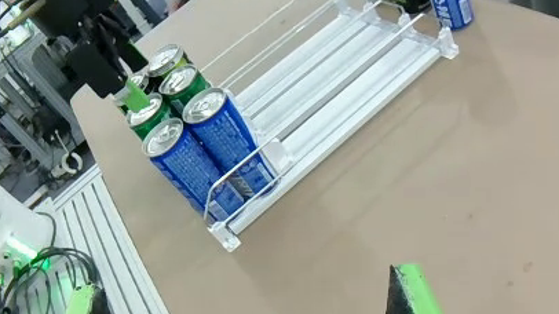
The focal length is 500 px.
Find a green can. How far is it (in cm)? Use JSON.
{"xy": [183, 81], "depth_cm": 56.6}
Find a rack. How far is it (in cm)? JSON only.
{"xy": [306, 87], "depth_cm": 68.4}
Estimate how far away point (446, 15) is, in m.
0.621
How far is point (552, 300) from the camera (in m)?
0.355
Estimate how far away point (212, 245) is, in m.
0.575
